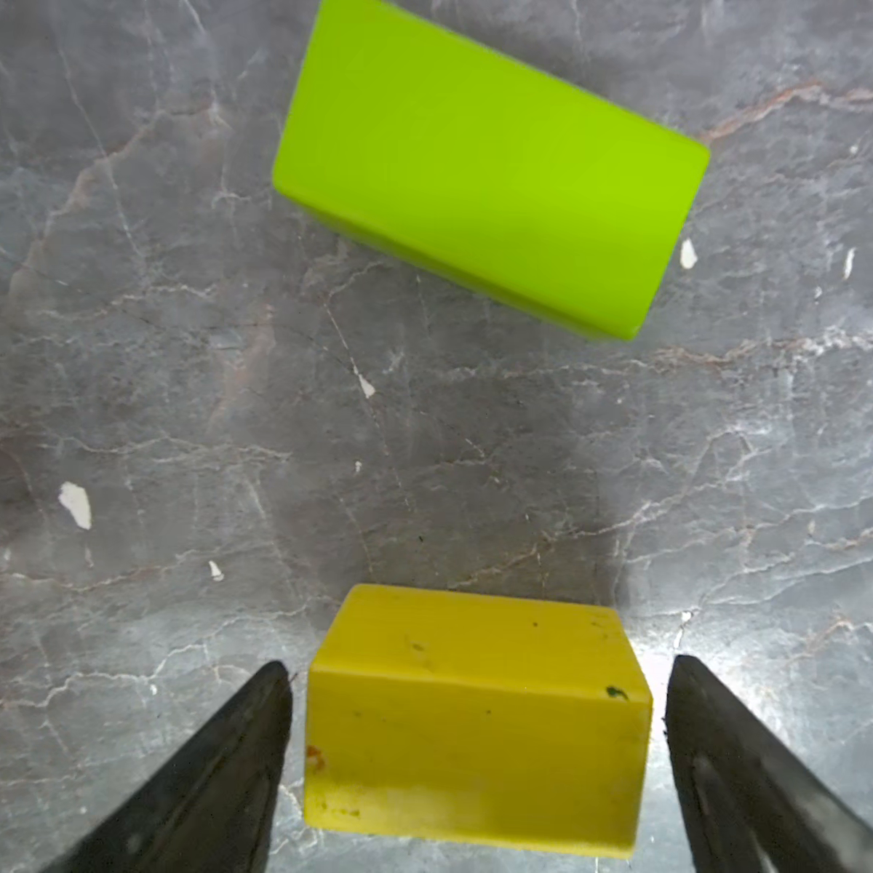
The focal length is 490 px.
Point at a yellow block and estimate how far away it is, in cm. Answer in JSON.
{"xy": [477, 704], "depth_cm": 7.8}
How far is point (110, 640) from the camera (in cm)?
11.3
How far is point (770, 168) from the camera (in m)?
0.10
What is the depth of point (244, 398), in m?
0.10
